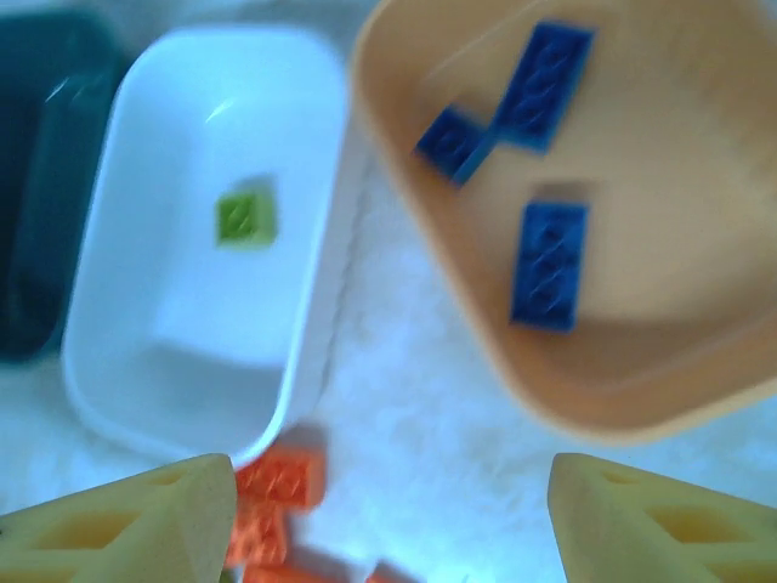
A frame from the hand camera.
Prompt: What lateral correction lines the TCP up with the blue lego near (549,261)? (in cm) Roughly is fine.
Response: Maybe 8 centimeters to the right.

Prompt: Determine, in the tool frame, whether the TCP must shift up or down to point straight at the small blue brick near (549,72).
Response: Move up.

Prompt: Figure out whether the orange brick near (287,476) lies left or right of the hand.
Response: Going by the photo, left.

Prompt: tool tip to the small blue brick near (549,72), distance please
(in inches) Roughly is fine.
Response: roughly 9 inches

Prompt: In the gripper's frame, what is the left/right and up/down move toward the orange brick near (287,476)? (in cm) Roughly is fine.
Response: Shift 6 centimeters to the left and 15 centimeters down.

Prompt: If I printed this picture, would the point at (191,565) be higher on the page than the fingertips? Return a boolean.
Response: False.

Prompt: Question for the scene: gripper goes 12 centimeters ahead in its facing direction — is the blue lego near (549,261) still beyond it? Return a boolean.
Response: true

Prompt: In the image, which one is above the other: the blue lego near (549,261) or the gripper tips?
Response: In the image, the blue lego near (549,261) is above the gripper tips.

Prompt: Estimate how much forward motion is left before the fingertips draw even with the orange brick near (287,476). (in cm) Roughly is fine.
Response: That'd be 14 centimeters.

